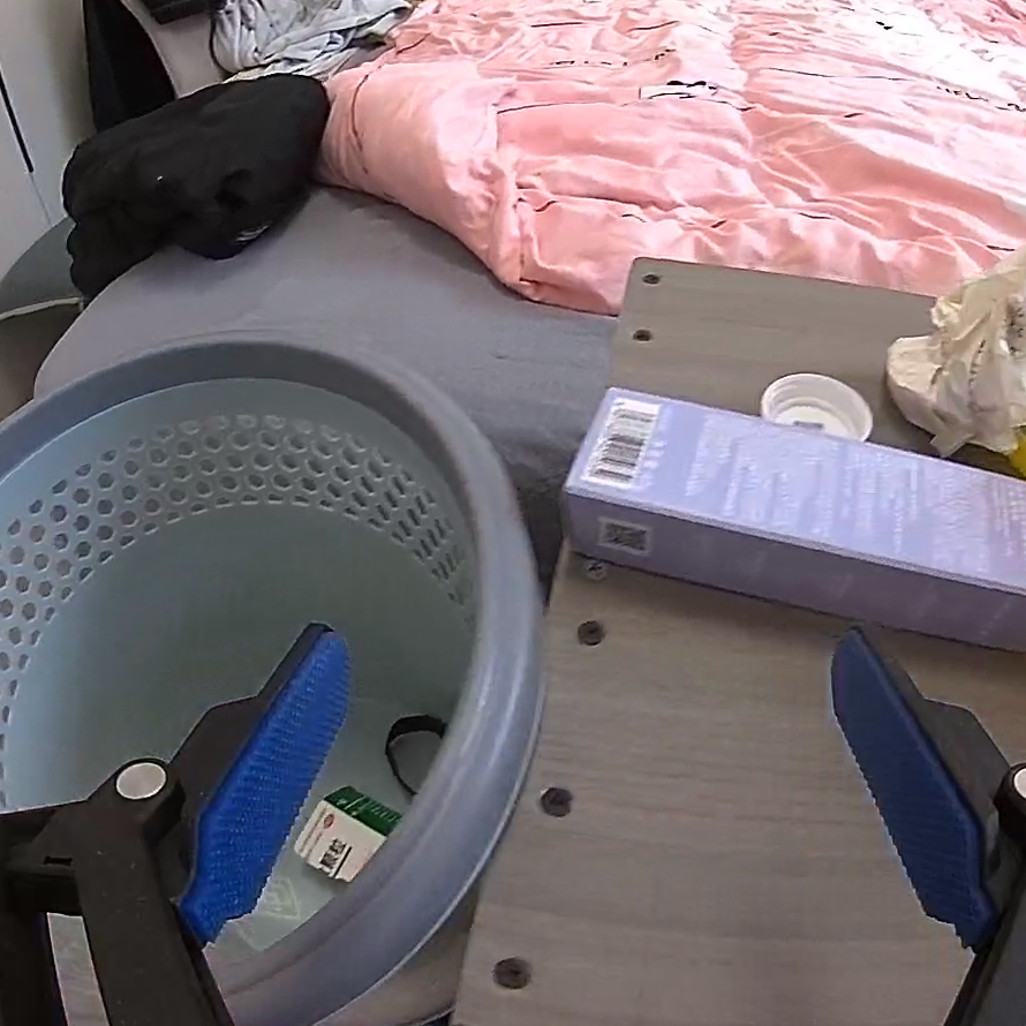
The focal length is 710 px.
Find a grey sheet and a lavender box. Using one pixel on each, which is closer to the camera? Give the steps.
Grey sheet: pixel (359, 269), depth ~ 57.6 cm
Lavender box: pixel (692, 492), depth ~ 19.1 cm
Depths: 19.1 < 57.6
Closer to the camera: lavender box
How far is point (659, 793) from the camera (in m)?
0.167
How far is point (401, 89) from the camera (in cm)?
61.6
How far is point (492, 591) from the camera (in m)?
0.179
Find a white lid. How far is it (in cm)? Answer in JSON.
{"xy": [820, 404], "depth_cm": 25.4}
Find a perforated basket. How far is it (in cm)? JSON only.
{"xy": [122, 560], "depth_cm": 29.0}
